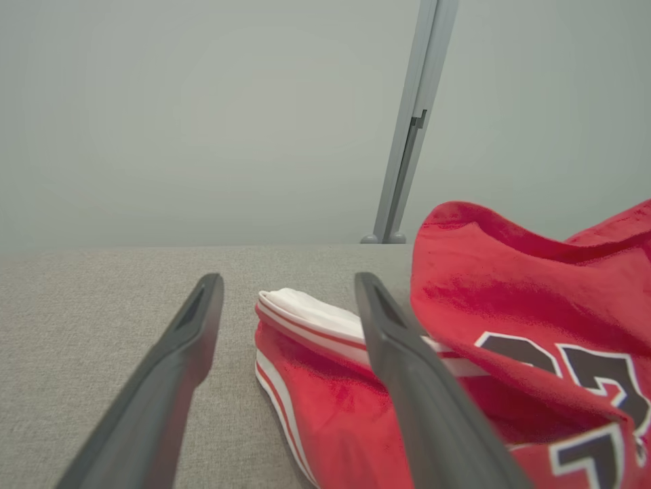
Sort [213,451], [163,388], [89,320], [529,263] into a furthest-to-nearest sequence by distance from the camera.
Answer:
[89,320] > [529,263] > [213,451] > [163,388]

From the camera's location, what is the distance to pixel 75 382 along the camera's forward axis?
196mm

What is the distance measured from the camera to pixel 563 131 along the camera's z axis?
749mm

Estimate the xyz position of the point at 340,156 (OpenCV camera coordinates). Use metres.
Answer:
(0.028, -0.172, 0.669)

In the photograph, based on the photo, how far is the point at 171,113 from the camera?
0.564 m

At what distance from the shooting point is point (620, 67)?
705 mm

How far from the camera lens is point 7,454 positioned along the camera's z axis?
0.497ft

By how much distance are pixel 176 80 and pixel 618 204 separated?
104.6 centimetres

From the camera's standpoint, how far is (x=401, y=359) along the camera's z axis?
76 mm

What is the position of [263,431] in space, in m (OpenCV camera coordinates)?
(-0.035, 0.108, 0.184)

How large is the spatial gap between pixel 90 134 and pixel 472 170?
2.477ft

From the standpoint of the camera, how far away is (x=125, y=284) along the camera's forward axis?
0.299 meters

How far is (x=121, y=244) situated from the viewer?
646 millimetres

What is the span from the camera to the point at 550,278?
0.215 metres

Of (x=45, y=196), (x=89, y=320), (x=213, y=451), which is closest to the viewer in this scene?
(x=213, y=451)

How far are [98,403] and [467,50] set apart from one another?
0.749 m

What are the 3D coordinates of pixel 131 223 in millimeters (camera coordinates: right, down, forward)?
(-386, -42, 634)

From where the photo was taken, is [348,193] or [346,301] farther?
[348,193]

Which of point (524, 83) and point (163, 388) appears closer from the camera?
point (163, 388)

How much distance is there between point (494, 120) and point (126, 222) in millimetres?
766

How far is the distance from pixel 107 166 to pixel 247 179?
0.836 ft

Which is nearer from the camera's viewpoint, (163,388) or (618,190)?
(163,388)

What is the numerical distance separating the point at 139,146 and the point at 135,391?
2.062 feet
